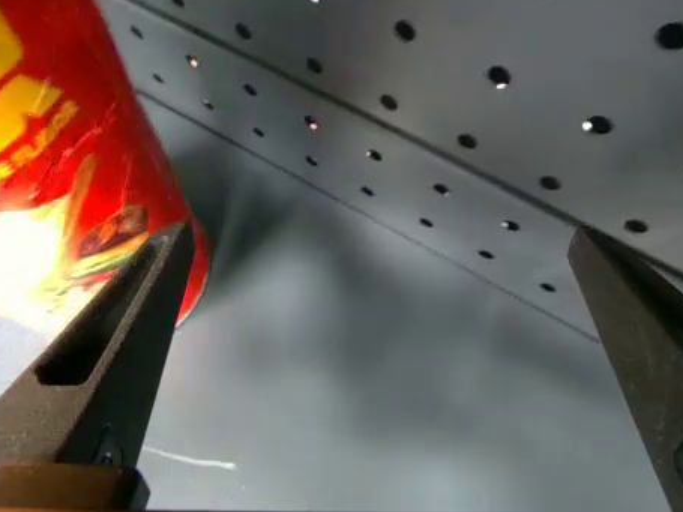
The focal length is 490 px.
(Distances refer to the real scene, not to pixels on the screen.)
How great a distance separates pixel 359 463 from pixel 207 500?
55mm

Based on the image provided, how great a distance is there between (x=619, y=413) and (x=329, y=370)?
0.117 metres

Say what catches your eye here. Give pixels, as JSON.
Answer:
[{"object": "back can", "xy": [8, 149]}]

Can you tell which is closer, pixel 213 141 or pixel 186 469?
pixel 186 469

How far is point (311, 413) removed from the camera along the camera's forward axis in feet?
0.610

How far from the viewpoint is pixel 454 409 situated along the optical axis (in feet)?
0.621

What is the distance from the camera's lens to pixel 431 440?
0.184m

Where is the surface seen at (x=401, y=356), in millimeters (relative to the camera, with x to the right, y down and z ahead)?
(24, 40, 196)

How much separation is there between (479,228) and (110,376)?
0.475ft

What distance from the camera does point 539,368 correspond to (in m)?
0.197

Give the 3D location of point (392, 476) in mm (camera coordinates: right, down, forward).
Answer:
(19, 81, 178)

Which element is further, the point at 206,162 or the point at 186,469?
the point at 206,162

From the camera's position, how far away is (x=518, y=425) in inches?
7.39

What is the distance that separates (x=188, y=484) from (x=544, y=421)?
0.135 metres

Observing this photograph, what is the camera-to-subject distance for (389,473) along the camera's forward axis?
0.586 ft

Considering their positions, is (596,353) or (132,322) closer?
(132,322)

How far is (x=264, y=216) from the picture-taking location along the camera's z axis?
0.713 ft

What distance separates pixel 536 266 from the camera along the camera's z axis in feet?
0.614
